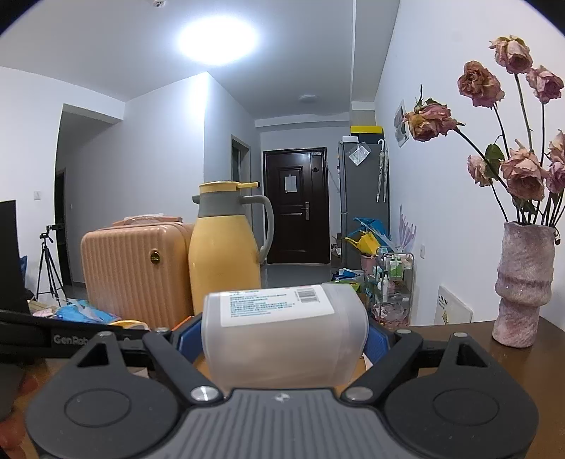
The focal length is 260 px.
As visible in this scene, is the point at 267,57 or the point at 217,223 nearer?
the point at 217,223

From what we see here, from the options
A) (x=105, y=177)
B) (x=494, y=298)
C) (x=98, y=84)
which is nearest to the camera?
(x=494, y=298)

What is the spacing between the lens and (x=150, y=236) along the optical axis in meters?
0.459

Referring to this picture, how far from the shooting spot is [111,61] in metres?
1.739

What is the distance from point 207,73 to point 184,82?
294 millimetres

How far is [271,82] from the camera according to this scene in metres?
2.935

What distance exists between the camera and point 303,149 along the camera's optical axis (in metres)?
4.479

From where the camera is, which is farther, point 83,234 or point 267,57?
point 83,234

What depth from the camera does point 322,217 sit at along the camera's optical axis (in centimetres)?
458.8

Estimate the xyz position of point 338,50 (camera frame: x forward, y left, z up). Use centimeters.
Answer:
(213.4, -58.2, 218.5)

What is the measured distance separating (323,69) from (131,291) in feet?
10.616

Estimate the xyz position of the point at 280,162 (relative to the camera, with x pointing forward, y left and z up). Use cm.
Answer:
(463.5, 5.6, 169.6)

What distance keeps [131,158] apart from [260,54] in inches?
79.31

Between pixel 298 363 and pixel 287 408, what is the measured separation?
5.4 cm

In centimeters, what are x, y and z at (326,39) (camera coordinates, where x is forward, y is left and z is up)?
(194.9, -42.5, 215.3)

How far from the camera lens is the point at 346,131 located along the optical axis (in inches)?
166.51

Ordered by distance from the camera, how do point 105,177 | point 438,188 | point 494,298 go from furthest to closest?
point 105,177 > point 438,188 > point 494,298

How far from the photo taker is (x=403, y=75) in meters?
1.572

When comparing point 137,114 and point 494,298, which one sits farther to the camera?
point 137,114

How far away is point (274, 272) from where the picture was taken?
441.9 cm

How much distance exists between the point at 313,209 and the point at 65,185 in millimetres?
4409

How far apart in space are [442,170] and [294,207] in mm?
3577

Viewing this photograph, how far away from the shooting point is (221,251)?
0.451 m
